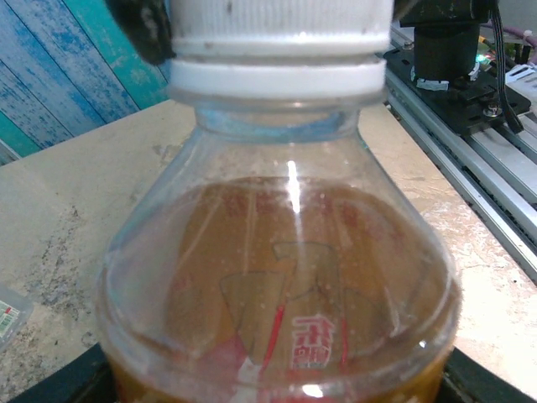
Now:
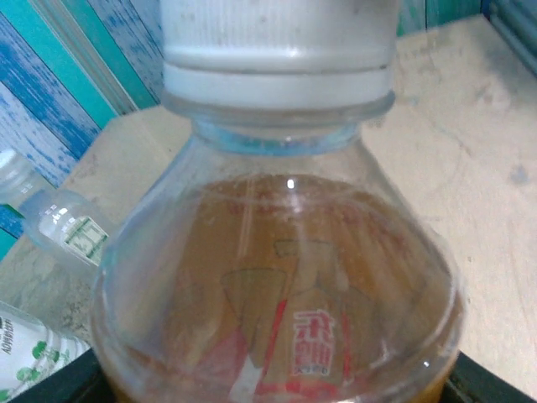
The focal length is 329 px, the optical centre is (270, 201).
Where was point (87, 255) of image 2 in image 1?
out of view
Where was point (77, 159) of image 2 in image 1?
out of view
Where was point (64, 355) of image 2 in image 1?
out of view
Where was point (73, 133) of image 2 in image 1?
out of view
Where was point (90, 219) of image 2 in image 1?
out of view
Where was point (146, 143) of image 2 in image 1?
[30, 190]
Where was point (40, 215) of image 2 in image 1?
out of view
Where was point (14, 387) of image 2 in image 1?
out of view
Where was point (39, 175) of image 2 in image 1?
out of view
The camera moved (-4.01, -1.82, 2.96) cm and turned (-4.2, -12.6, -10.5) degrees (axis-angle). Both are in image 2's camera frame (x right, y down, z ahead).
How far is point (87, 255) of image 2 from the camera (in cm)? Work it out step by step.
Match in image 1: out of view, so can't triangulate
Estimated depth ≈ 31.4 cm
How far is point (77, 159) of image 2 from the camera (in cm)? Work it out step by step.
Match in image 1: out of view, so can't triangulate
Estimated depth ≈ 63.4 cm
